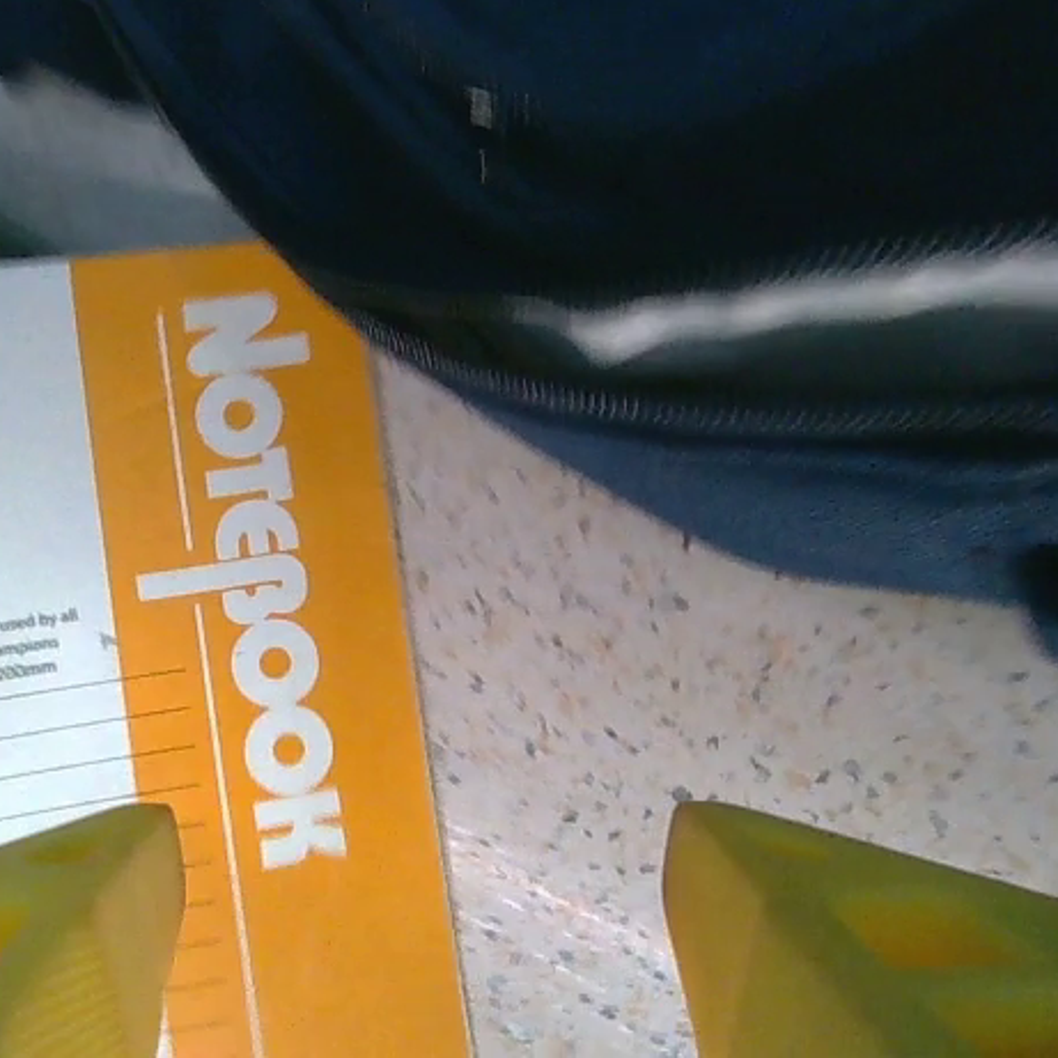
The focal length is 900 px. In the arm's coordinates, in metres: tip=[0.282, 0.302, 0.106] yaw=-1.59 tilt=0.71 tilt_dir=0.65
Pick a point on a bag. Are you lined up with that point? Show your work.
Bag: pixel (898, 382)
Going straight down, the gripper lands at: (642, 725)
Gap right in the image ≈ 0.046 m
Gap up in the image ≈ 0.050 m
Image right, in the arm's axes = (cos(yaw), sin(yaw)) = (cos(-1.59), sin(-1.59)) = (-0.019, -1.000)
Image up, in the arm's axes = (-sin(yaw), cos(yaw)) = (1.000, -0.019)
Move = gap right · image right + gap up · image up = 0.046 · (-0.019, -1.000) + 0.050 · (1.000, -0.019) = (0.049, -0.047) m
Target = tip + move = (0.282, 0.302) + (0.049, -0.047) = (0.331, 0.255) m
Length of the move = √(0.049² + (-0.047)²) = 0.068 m
Lined up (within 0.02 m)? 0.068 ≥ 0.02, so no
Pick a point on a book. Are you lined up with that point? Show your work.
Book: pixel (35, 529)
Going straight down, the gripper lands at: (642, 725)
Gap right in the image ≈ -0.113 m
Gap up in the image ≈ 0.040 m
Image right, in the arm's axes = (cos(yaw), sin(yaw)) = (cos(-1.59), sin(-1.59)) = (-0.019, -1.000)
Image up, in the arm's axes = (-sin(yaw), cos(yaw)) = (1.000, -0.019)
Move = gap right · image right + gap up · image up = -0.113 · (-0.019, -1.000) + 0.040 · (1.000, -0.019) = (0.042, 0.112) m
Target = tip + move = (0.282, 0.302) + (0.042, 0.112) = (0.324, 0.414) m
Length of the move = √(0.042² + 0.112²) = 0.120 m
Lined up (within 0.02 m)? 0.120 ≥ 0.02, so no
